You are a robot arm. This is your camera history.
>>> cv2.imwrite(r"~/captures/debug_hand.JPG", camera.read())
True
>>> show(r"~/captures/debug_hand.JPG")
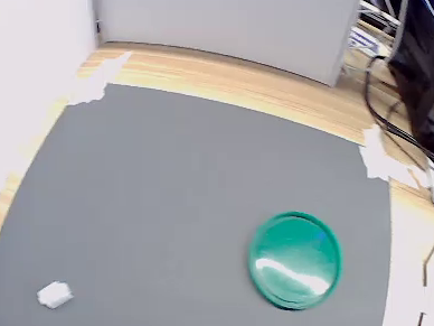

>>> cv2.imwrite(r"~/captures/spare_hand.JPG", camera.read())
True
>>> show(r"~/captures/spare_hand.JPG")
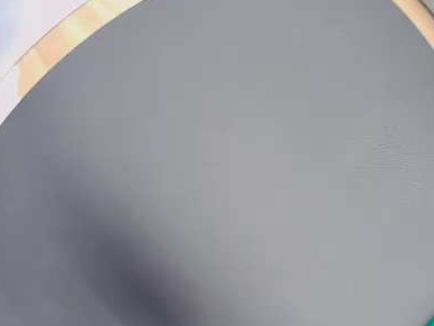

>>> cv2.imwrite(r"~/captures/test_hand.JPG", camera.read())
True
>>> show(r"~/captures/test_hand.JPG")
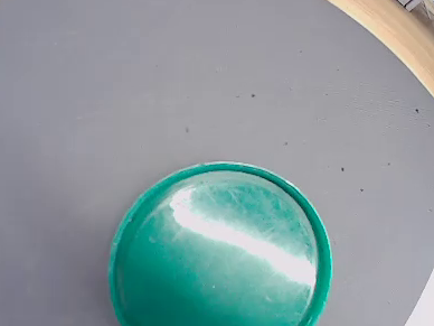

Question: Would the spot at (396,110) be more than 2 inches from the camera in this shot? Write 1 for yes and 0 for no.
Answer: 1

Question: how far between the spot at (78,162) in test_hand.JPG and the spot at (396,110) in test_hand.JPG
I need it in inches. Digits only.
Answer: 6.1

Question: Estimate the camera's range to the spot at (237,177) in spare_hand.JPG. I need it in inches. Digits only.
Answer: 4.7

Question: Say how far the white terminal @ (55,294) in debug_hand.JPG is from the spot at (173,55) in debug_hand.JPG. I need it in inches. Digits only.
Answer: 13.0

